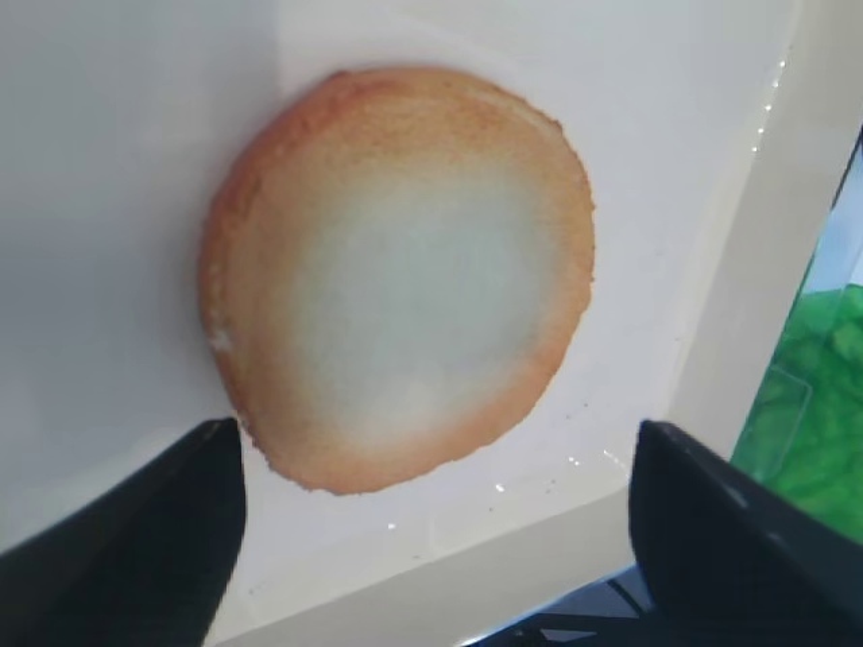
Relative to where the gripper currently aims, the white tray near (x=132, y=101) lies 0.051 m left and 0.059 m up.
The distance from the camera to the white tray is 0.111 m.
